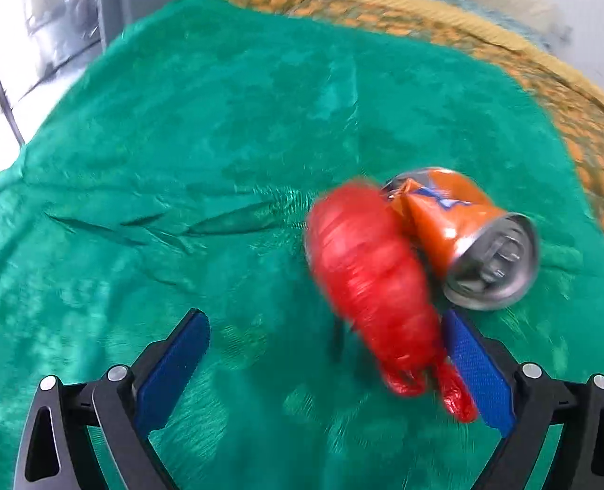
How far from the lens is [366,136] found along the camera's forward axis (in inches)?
8.04

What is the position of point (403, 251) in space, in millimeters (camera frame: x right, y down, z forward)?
(37, 3, 100)

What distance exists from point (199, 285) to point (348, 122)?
0.544 feet

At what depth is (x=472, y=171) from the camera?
0.649ft

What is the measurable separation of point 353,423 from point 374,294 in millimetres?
60

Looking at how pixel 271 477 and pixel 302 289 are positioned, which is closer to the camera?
pixel 271 477

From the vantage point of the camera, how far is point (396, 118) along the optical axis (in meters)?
0.222

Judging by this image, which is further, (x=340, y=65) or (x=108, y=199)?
(x=340, y=65)

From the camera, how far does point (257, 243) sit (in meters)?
0.148

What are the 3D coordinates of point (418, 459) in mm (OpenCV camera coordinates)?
(49, 97, 93)

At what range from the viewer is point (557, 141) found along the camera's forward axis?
0.828ft

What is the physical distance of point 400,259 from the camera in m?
0.098

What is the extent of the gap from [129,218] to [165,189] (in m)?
0.030

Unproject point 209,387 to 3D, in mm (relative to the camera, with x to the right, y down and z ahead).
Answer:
(-40, 61, 108)

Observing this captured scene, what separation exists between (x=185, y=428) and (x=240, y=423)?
0.080 feet

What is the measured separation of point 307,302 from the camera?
133mm

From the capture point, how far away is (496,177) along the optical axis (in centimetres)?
19.9

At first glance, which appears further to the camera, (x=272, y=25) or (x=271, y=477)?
(x=272, y=25)

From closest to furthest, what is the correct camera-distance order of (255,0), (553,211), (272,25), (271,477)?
(271,477) → (553,211) → (272,25) → (255,0)

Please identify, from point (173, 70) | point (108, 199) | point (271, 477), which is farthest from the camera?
point (173, 70)

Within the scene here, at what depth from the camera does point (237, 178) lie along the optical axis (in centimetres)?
17.2

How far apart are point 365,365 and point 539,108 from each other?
45.8cm

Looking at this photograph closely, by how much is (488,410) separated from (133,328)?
0.482ft
